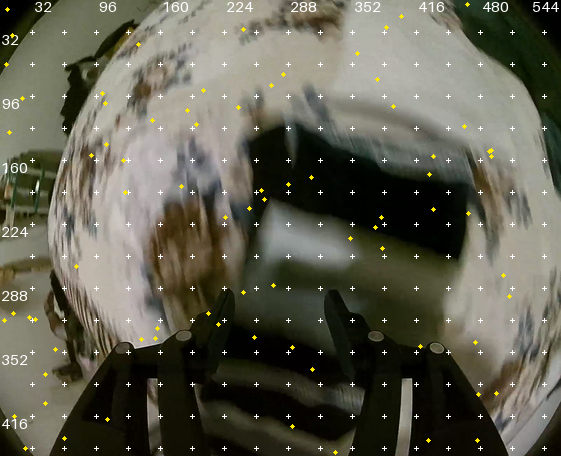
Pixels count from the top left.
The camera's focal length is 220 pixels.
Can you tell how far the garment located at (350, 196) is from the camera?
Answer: 21.5 centimetres
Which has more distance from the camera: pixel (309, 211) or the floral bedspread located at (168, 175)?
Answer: the floral bedspread located at (168, 175)
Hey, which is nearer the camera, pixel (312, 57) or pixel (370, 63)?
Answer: pixel (370, 63)
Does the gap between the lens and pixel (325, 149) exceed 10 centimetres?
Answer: yes
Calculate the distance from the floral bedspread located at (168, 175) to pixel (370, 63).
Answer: 30.2 centimetres
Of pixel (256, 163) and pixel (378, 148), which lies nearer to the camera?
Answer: pixel (378, 148)
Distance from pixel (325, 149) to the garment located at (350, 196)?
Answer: 5.8 centimetres
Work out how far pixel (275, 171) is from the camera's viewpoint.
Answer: 23.6 centimetres
